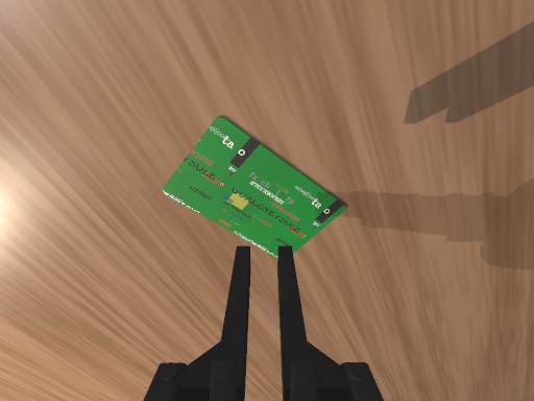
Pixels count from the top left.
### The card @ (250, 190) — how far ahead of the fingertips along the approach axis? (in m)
The card @ (250, 190) is 0.046 metres ahead.

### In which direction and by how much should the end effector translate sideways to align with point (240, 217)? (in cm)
Something like 1.3 centimetres to the left.

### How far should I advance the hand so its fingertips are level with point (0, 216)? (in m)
Around 0.044 metres forward.

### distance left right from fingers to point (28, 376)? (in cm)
20.2 centimetres to the left, more or less.

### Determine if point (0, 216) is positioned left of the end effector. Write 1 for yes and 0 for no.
1

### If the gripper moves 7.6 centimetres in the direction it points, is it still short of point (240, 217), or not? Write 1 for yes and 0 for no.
0

